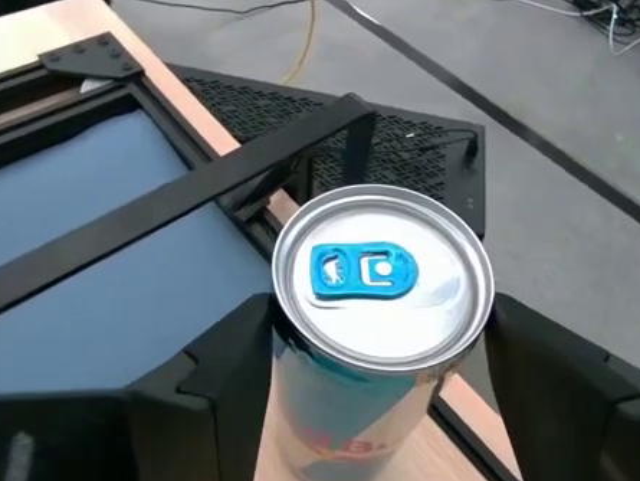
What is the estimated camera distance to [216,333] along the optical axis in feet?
0.266

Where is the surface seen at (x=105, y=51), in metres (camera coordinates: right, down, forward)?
(-0.176, -0.156, 0.387)

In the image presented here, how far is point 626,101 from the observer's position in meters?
1.794

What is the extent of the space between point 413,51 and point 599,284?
3.780 feet

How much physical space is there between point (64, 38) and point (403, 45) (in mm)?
1709

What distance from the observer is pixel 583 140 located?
1.650m

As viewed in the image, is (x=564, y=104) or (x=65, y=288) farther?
(x=564, y=104)

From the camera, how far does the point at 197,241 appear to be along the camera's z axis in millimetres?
314

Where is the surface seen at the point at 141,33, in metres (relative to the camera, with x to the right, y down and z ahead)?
(-0.683, -0.794, 1.805)

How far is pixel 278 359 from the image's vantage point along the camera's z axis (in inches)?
4.59

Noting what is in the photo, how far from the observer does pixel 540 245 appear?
4.507 ft

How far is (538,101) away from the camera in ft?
5.779

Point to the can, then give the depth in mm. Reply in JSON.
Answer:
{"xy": [377, 314], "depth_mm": 98}

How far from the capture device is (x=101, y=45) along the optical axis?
392mm

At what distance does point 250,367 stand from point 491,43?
2.193m

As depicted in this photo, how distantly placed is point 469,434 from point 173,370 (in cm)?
20.4

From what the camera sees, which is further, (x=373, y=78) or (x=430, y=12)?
(x=430, y=12)

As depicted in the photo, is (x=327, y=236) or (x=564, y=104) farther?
(x=564, y=104)
